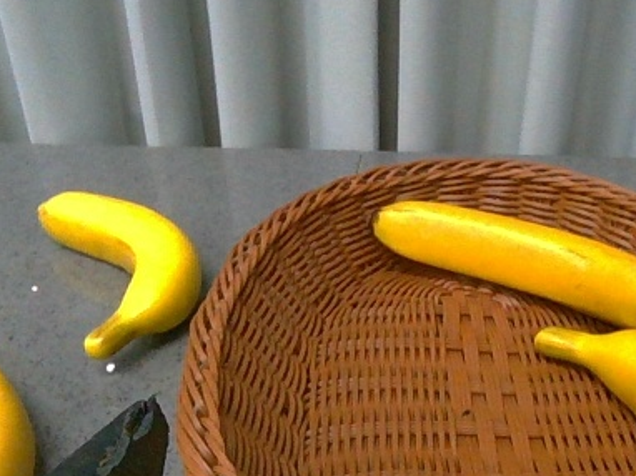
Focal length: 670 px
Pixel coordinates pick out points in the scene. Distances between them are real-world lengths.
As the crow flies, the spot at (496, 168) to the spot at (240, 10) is 12 in.
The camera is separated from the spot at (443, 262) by 15 in.
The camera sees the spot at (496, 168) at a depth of 16 in.
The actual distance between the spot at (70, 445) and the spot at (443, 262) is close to 8 in.
